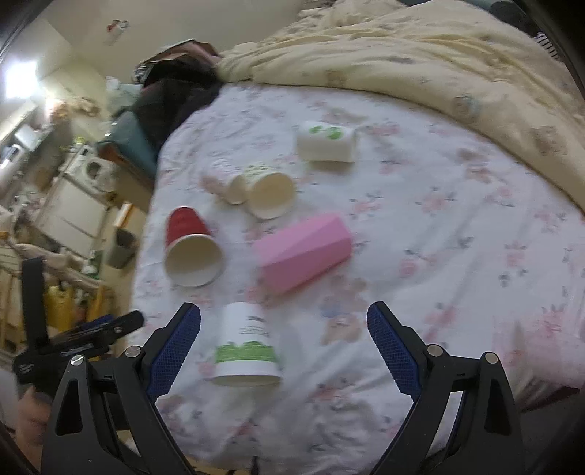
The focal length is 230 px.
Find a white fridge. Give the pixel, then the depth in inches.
not in the image
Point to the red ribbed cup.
x=190, y=249
